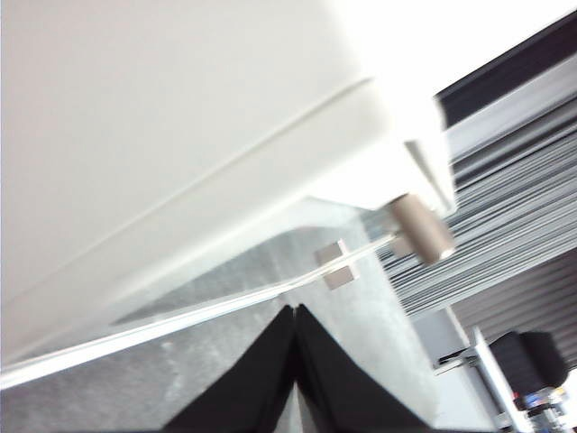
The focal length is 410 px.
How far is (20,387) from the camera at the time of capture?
189 mm

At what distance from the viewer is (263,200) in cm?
8.5

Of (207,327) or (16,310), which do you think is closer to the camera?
(16,310)

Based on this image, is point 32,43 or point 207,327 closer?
point 32,43

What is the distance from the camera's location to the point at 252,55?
0.278 feet

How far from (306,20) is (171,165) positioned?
0.042 metres

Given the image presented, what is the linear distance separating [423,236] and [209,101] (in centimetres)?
9.5

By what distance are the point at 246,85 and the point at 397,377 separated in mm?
693

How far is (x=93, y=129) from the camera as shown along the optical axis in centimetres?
10.0

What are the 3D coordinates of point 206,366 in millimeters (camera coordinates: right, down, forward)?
(-66, 111, 305)

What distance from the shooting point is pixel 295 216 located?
108mm

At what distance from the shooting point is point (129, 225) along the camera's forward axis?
9.6 centimetres

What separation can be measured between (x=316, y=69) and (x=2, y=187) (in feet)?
0.304

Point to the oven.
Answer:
(180,135)

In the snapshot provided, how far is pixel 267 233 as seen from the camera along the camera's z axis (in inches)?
4.54

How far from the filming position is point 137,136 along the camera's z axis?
95mm

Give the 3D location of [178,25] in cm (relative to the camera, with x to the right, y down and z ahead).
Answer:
(-2.6, -4.3, 9.2)

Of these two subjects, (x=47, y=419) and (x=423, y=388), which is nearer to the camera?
(x=47, y=419)
